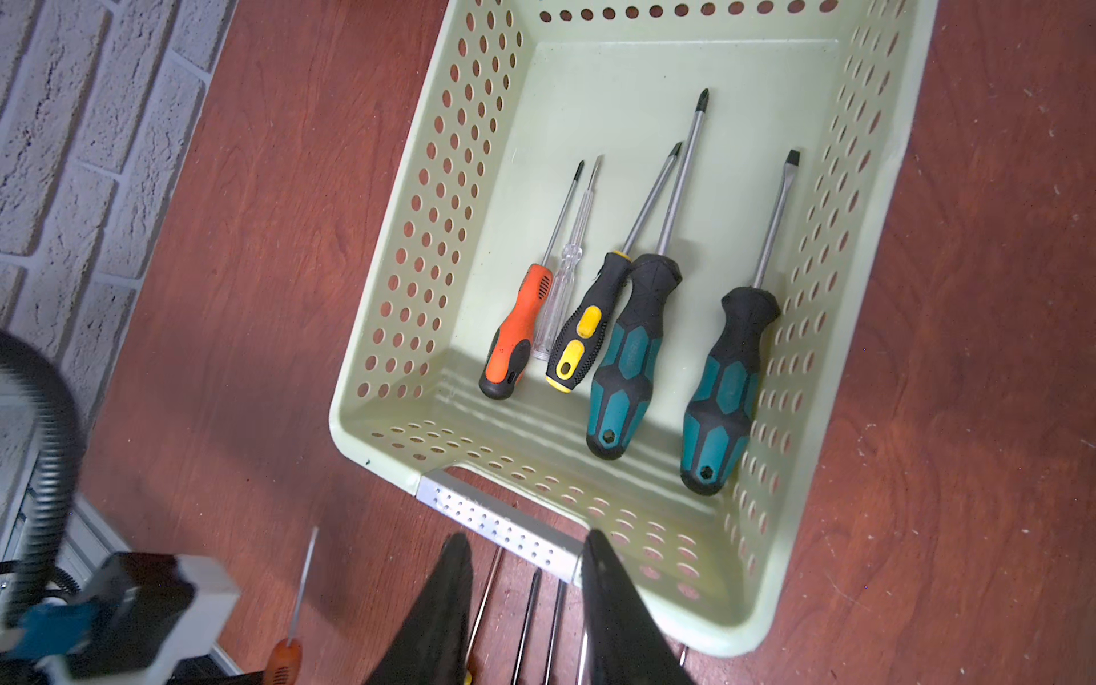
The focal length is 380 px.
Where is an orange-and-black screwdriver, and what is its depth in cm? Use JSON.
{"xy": [511, 346], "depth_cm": 23.6}
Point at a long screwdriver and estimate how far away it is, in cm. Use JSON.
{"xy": [622, 389], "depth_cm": 20.3}
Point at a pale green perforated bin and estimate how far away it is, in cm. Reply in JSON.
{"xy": [557, 84], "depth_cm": 27.2}
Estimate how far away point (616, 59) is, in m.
0.258
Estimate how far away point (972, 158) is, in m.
0.189
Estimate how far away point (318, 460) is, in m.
0.313
